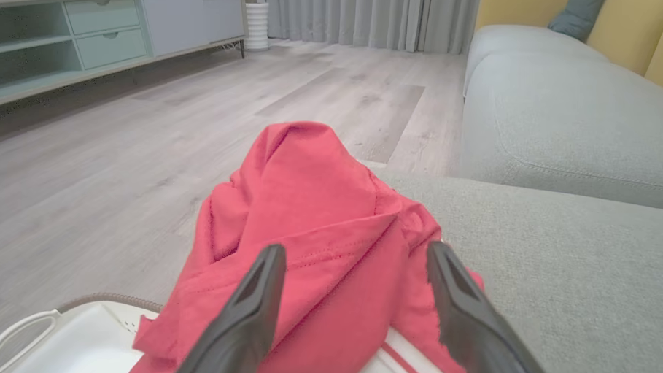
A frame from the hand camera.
Query: Judging from the image, how far is pixel (440, 144) from pixel (307, 241)? Give it in centimetres. A rough figure will do.
Result: Around 143 cm.
Query: Estimate the distance from the camera to the garment seen at (311, 250). Give it in centimetres. A rough figure will do.
Result: 17 cm, roughly.
Query: How far does pixel (570, 205) lie from the point of view of this shot? Give it in centimetres. A rough figure will do.
Result: Maybe 38 cm.
Query: I want the one farther from the camera, pixel (396, 256) or pixel (238, 37).
Result: I think pixel (238, 37).
